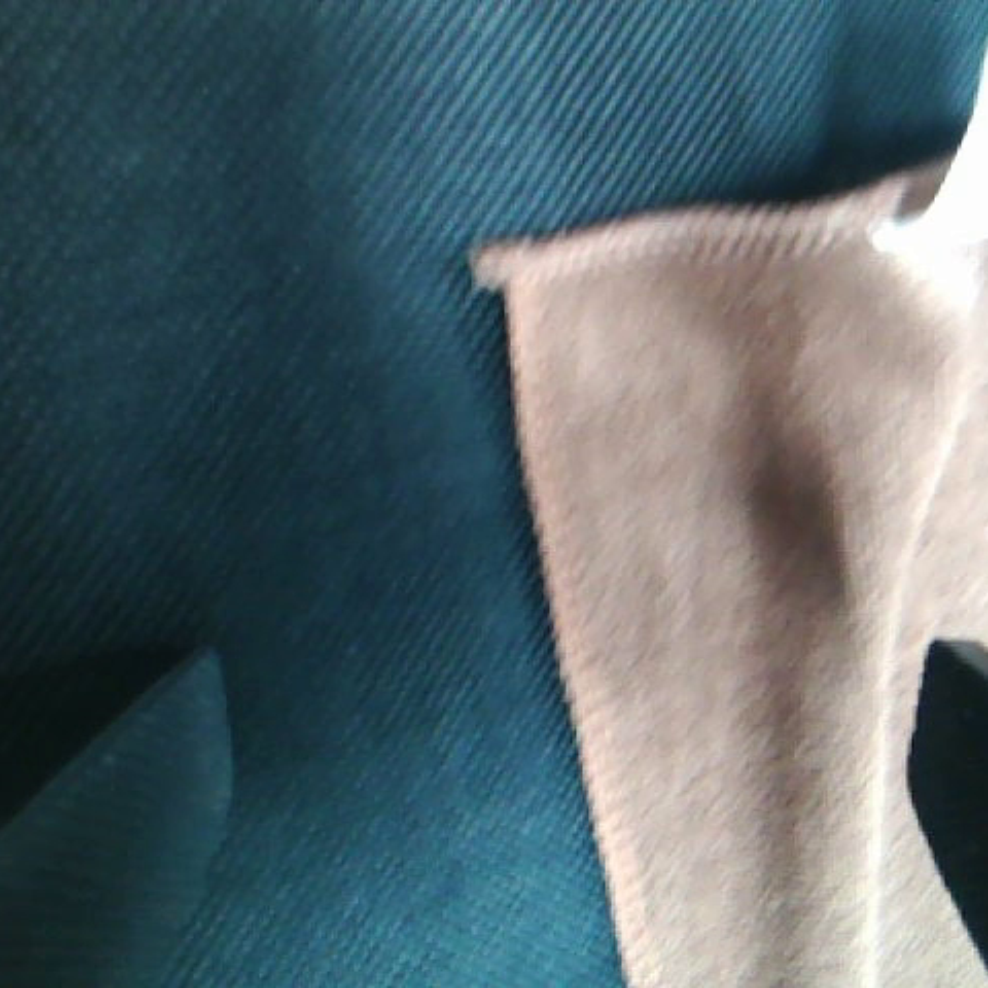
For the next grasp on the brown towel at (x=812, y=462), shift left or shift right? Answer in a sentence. For alignment with the brown towel, the direction of travel is right.
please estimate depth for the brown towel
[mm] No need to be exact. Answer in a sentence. The depth of the brown towel is 146 millimeters.
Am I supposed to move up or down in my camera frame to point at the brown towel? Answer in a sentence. Judging by the wrist camera, the tool tip reaches alignment with the brown towel by moving up.
